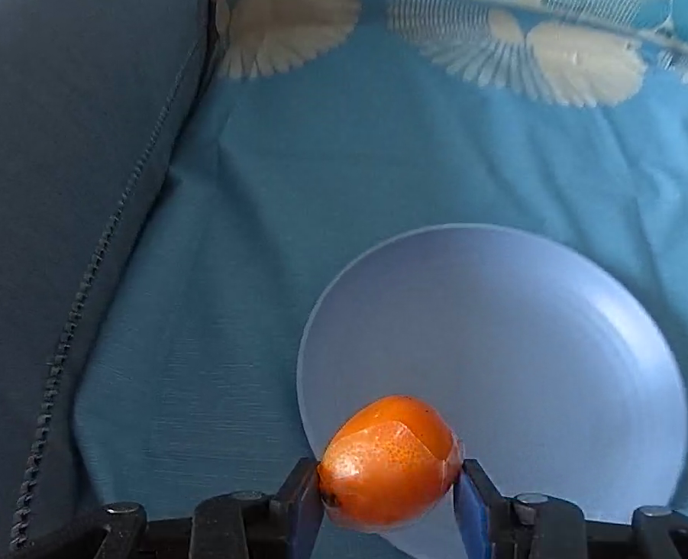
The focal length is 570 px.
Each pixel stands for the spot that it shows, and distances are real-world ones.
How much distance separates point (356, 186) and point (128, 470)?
230mm

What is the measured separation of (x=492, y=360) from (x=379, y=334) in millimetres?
62

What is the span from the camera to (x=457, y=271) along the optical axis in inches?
12.46

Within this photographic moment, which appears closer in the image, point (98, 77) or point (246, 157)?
point (98, 77)

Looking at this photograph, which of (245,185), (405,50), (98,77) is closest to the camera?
(98,77)

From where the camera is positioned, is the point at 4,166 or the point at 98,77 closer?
the point at 4,166

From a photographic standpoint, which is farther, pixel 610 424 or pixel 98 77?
pixel 98 77

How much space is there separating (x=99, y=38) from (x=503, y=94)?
0.328m

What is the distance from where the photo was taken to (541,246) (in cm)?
31.7

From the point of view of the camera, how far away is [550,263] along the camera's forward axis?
0.315 meters

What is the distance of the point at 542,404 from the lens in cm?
27.4

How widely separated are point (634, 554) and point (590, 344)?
0.234m

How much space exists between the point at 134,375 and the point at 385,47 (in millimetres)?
377

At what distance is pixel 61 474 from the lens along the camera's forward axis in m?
0.221

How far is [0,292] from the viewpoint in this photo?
0.201 m

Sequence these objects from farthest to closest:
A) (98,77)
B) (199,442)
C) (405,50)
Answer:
(405,50), (98,77), (199,442)

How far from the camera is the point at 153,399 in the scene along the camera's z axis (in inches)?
10.41

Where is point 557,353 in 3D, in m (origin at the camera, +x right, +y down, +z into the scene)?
(0.115, 0.039, 0.292)

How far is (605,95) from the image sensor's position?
1.566 ft

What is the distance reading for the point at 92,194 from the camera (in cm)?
27.9

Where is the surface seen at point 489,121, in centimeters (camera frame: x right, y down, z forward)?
(11.4, -12.8, 43.5)

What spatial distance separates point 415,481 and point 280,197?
264 millimetres

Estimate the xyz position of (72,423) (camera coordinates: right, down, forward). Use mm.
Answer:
(-130, 65, 242)
